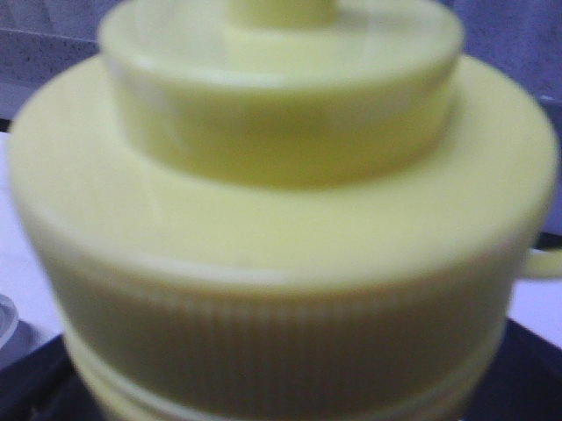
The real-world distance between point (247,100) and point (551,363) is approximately 8.0 centimetres.
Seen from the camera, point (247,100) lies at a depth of 10.2 centimetres.
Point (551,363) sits 7.5 centimetres from the camera.
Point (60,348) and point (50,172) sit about 4.1 centimetres from each other.
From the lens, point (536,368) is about 7.3 centimetres away.
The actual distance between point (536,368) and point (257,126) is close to 7.3 centimetres.
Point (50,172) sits 10.2 centimetres from the camera.
